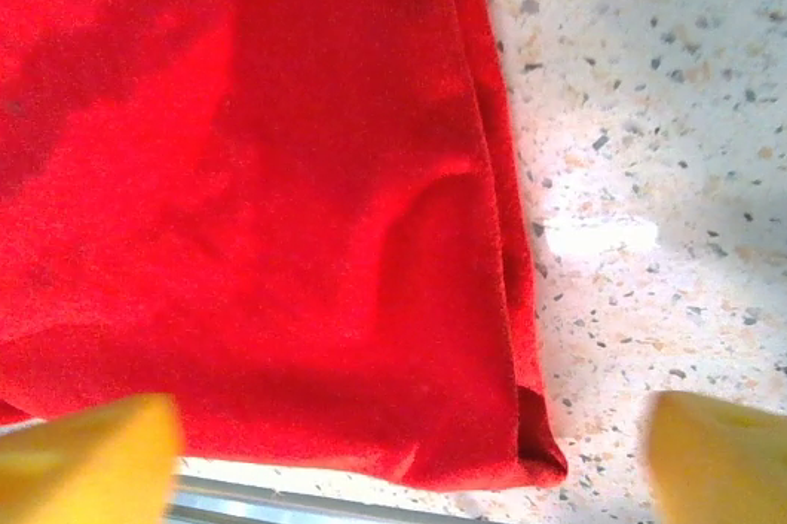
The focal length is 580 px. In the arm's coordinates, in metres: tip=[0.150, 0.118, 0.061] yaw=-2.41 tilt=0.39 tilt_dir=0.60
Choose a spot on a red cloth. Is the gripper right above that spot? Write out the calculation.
Red cloth: pixel (219, 183)
Where the gripper would land: (489, 278)
Offset right in the picture ≈ -0.074 m
Offset up in the picture ≈ 0.014 m
Picture right, in the arm's axes = (cos(yaw), sin(yaw)) = (cos(-2.41), sin(-2.41)) = (-0.744, -0.668)
Picture up, in the arm's axes = (-sin(yaw), cos(yaw)) = (0.668, -0.744)
Move = offset right × picture right + offset up × picture up = -0.074 × (-0.744, -0.668) + 0.014 × (0.668, -0.744) = (0.064, 0.039) m
Goal = tip + move = (0.150, 0.118) + (0.064, 0.039) = (0.214, 0.157) m
Distance to move = √(0.064² + 0.039²) = 0.075 m
Lined up (within 0.02 m)? 0.075 ≥ 0.02, so no
